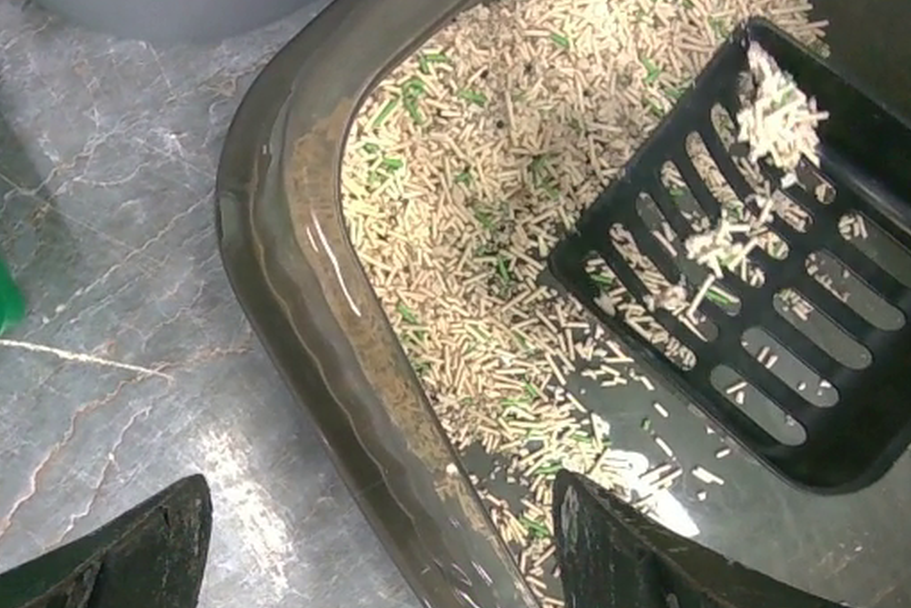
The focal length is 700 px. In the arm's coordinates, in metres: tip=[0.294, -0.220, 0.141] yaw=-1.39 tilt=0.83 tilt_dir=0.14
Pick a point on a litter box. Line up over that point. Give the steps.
Litter box: pixel (297, 276)
Where the gripper would land: (372, 462)
Error right in the image: about -0.021 m
Error up in the image: about 0.054 m
Image right, in the arm's axes = (cos(yaw), sin(yaw)) = (cos(-1.39), sin(-1.39)) = (0.180, -0.984)
Image up, in the arm's axes = (-sin(yaw), cos(yaw)) = (0.984, 0.180)
Move = error right * image right + error up * image up = -0.021 * (0.180, -0.984) + 0.054 * (0.984, 0.180) = (0.049, 0.030) m
Goal = tip + move = (0.294, -0.220) + (0.049, 0.030) = (0.343, -0.190) m
Distance to move = sqrt(0.049^2 + 0.030^2) = 0.057 m
Lined up before moving (within 0.02 m)? 0.057 >= 0.02, so no
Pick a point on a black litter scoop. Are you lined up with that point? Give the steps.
Black litter scoop: pixel (813, 353)
Where the gripper would land: (372, 462)
Error right in the image: about 0.142 m
Error up in the image: about 0.032 m
Image right, in the arm's axes = (cos(yaw), sin(yaw)) = (cos(-1.39), sin(-1.39)) = (0.180, -0.984)
Image up, in the arm's axes = (-sin(yaw), cos(yaw)) = (0.984, 0.180)
Move = error right * image right + error up * image up = 0.142 * (0.180, -0.984) + 0.032 * (0.984, 0.180) = (0.057, -0.134) m
Goal = tip + move = (0.294, -0.220) + (0.057, -0.134) = (0.351, -0.354) m
Distance to move = sqrt(0.057^2 + (-0.134)^2) = 0.146 m
Lined up (within 0.02 m)? 0.146 >= 0.02, so no
